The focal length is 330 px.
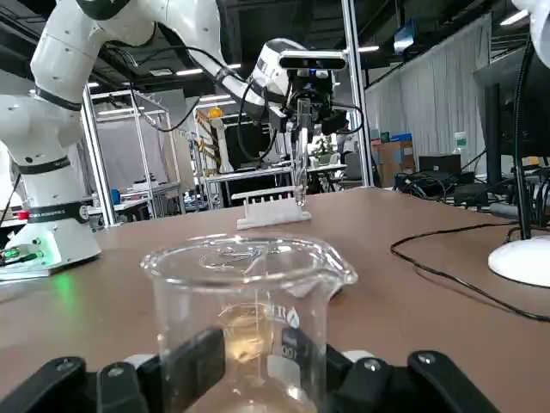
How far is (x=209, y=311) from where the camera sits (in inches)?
4.02

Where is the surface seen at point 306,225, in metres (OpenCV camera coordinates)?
(0.081, 0.048, 0.895)

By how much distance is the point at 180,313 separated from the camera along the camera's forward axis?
10.3 cm

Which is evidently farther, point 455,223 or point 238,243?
point 455,223

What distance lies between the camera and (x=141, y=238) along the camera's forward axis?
103.6 centimetres

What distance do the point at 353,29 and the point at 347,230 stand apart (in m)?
1.018

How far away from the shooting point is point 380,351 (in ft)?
1.016

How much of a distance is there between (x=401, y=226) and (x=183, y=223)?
2.589ft

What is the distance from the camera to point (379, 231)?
0.724 meters

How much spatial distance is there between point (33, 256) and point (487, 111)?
52.84 inches

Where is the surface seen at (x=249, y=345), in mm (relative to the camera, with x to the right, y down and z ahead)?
(-9, 44, 107)

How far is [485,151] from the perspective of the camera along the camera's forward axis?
108.4cm

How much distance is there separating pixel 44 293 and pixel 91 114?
1010 mm

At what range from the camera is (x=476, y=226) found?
658 mm

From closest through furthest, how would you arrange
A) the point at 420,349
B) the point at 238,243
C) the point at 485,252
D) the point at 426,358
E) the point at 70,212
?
1. the point at 426,358
2. the point at 238,243
3. the point at 420,349
4. the point at 485,252
5. the point at 70,212

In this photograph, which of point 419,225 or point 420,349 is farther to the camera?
point 419,225

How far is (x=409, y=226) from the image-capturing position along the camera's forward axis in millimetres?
738

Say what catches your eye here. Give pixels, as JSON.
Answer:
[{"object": "empty beaker", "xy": [247, 314]}]
